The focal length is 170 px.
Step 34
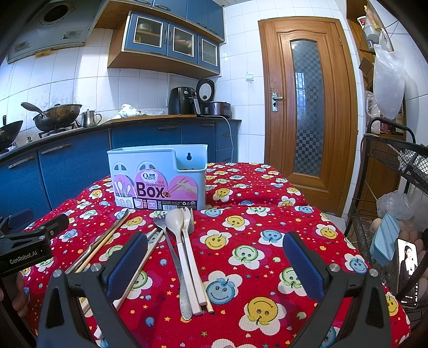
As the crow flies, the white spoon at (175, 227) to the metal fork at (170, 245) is 1.0 inches.
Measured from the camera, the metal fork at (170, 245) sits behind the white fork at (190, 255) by 1.1 inches.
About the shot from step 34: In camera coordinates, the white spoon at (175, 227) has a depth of 8.0 inches.
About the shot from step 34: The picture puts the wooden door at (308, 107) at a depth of 43.7 inches.
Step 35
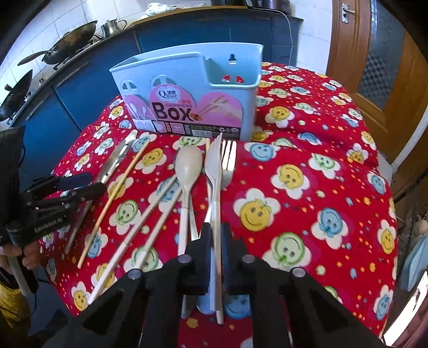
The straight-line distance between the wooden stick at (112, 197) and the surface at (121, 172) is 1.5 inches.
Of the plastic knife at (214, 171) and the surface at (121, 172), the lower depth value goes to the plastic knife at (214, 171).
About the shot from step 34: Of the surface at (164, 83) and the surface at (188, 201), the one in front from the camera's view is the surface at (188, 201).
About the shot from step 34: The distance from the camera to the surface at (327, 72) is 34.7 inches.
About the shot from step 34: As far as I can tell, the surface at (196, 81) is 62.7 inches from the camera.
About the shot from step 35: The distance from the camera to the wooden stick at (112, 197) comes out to 6.6 inches.
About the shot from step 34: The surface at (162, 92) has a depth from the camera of 51.6 inches.
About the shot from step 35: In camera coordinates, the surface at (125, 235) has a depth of 5.6 inches.
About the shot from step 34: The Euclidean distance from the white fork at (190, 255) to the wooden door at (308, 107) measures 57.2 inches.
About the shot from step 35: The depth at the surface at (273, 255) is 4.5 inches.
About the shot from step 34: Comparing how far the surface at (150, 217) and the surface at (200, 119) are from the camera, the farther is the surface at (200, 119).
